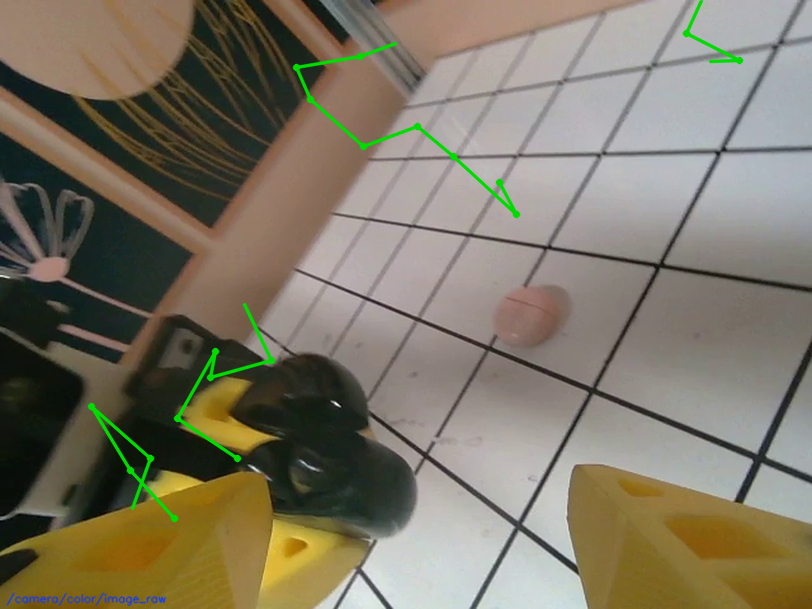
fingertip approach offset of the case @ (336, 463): 2.0 centimeters
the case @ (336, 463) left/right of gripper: left
